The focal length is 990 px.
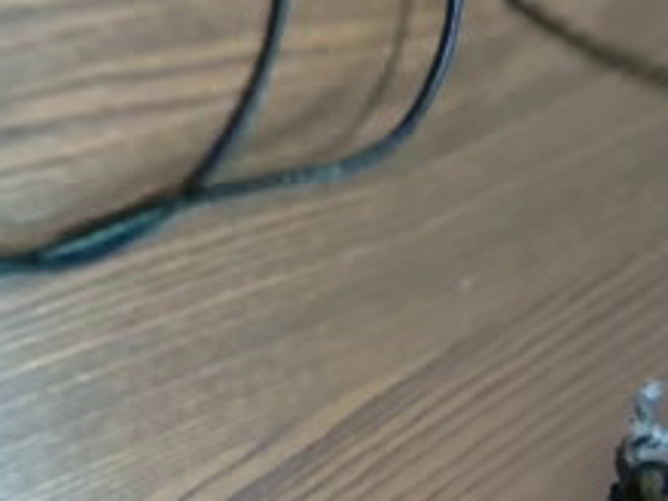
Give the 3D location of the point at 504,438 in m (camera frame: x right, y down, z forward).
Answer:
(0.065, 0.074, 0.428)

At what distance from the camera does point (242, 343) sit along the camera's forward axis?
32.1 centimetres

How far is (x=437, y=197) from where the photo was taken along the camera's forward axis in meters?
0.36

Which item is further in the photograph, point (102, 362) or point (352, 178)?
point (352, 178)

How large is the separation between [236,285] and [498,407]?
0.15m

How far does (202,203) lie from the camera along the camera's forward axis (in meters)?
0.29

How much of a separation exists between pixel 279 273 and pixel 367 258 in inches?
1.48

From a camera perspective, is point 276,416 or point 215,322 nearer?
point 215,322

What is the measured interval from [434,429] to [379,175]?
4.31 inches

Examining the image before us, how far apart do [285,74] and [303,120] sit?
1.7 centimetres

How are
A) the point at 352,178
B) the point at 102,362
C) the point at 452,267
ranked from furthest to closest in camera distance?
the point at 452,267, the point at 352,178, the point at 102,362

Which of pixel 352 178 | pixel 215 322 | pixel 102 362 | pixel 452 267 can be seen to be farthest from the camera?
pixel 452 267

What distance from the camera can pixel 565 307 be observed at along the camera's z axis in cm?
43.0

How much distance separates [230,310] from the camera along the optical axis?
1.031 feet

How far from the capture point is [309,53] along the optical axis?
0.31 meters

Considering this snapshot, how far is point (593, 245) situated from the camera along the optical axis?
0.43 metres

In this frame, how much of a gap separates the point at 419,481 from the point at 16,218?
0.21 meters

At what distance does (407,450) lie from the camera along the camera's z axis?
389 millimetres

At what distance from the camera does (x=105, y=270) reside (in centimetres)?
27.9

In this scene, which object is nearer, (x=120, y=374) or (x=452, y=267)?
(x=120, y=374)

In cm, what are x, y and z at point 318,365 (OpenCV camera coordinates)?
(-0.7, 3.8, 34.7)

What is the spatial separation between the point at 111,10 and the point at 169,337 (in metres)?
0.10

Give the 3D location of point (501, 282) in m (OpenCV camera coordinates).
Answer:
(0.061, 0.011, 0.399)
